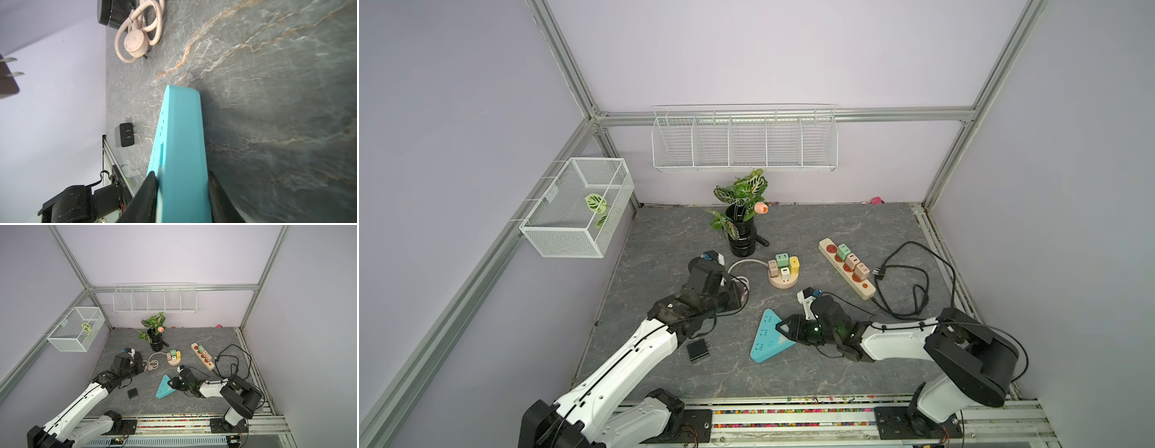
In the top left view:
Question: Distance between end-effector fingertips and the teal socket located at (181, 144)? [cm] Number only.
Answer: 2.8

